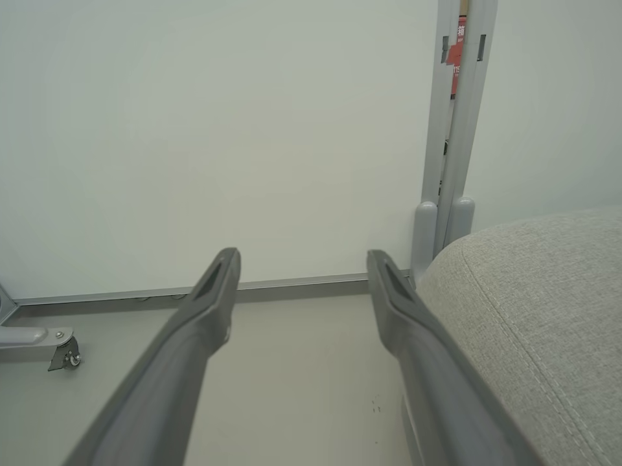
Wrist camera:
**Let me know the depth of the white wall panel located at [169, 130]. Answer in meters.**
The camera is 0.511 m from the white wall panel located at [169, 130].

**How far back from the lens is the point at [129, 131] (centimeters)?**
50.8 cm or so.

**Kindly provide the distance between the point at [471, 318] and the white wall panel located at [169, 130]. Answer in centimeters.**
It comes to 49.9 cm.

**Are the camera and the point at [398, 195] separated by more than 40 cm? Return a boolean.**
true

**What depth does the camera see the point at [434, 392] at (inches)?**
About 2.6 in.

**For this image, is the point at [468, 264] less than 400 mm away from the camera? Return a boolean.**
true

